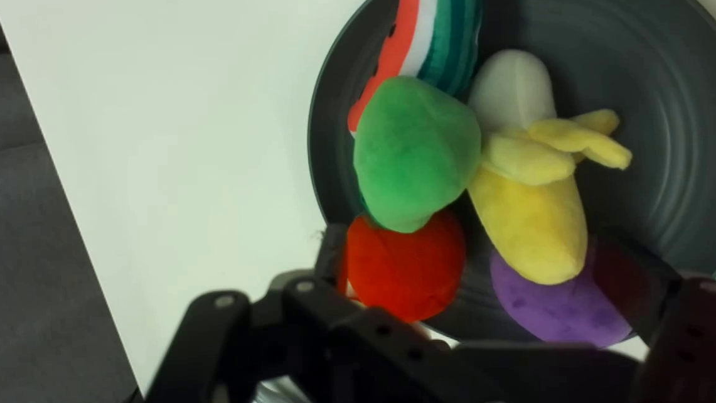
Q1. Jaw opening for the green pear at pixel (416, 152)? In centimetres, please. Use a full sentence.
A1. From the image, the width of the green pear at pixel (416, 152) is estimated at 5.9 cm.

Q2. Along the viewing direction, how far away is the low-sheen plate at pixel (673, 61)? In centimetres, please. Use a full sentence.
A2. The scene depth at the low-sheen plate at pixel (673, 61) is 23.5 cm.

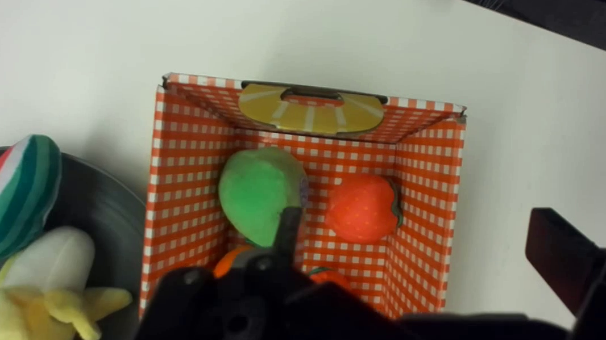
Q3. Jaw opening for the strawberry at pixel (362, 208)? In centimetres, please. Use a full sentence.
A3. From the image, the width of the strawberry at pixel (362, 208) is estimated at 4.7 cm.

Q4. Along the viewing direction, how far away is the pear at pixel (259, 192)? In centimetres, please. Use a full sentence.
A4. The scene depth at the pear at pixel (259, 192) is 27.9 cm.

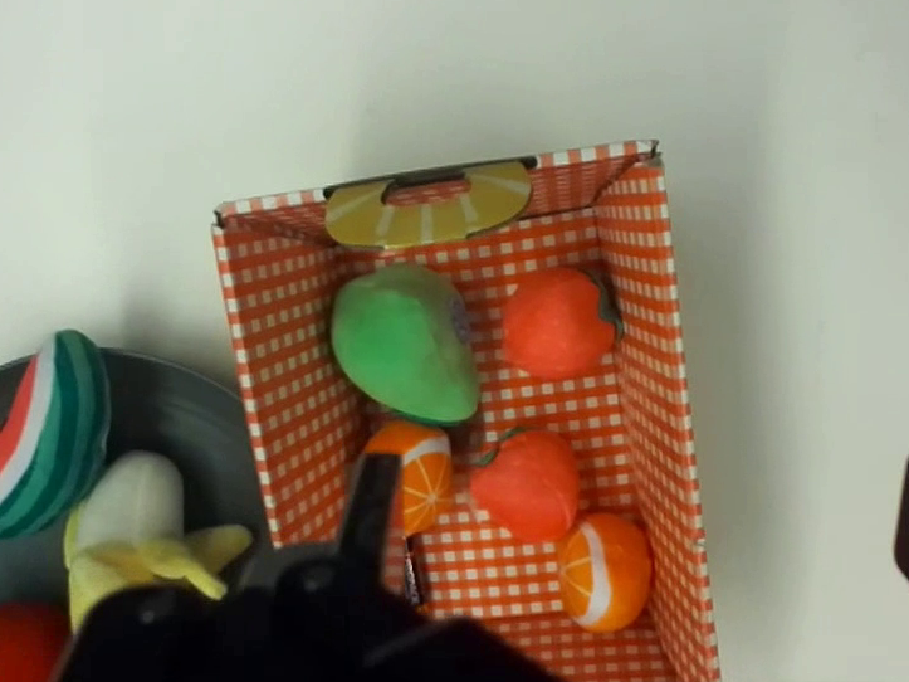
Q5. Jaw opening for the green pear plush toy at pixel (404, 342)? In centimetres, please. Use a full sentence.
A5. From the image, the width of the green pear plush toy at pixel (404, 342) is estimated at 6.3 cm.

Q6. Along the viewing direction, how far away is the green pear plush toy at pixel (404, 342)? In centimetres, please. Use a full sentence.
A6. The scene depth at the green pear plush toy at pixel (404, 342) is 40.9 cm.

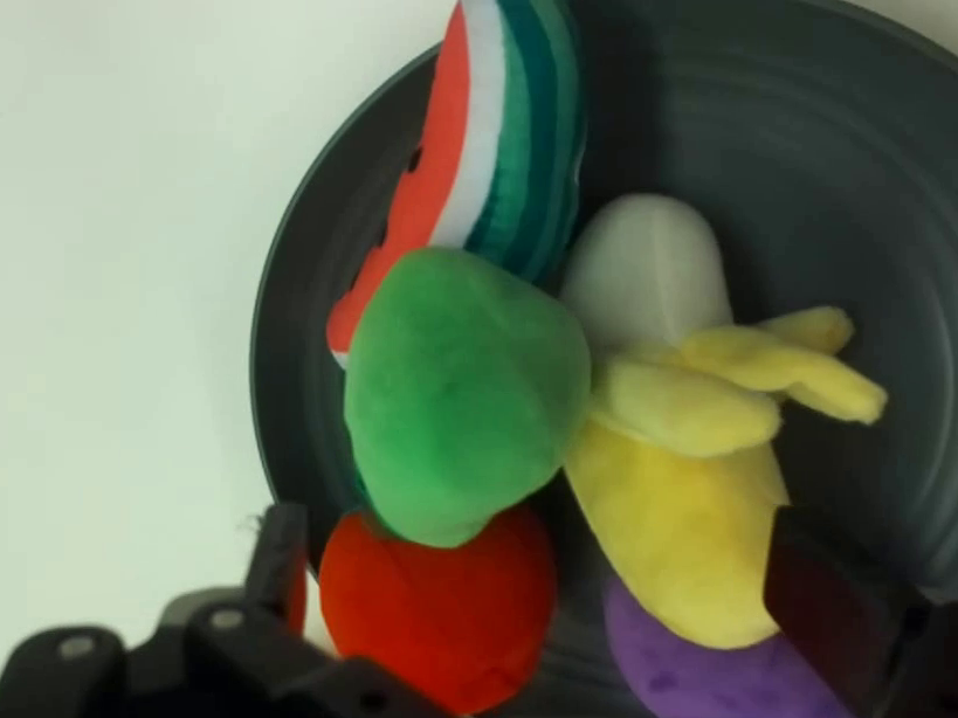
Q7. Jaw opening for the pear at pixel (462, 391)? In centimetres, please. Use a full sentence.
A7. From the image, the width of the pear at pixel (462, 391) is estimated at 5.7 cm.

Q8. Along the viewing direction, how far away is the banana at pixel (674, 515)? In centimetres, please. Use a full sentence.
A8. The scene depth at the banana at pixel (674, 515) is 21.5 cm.

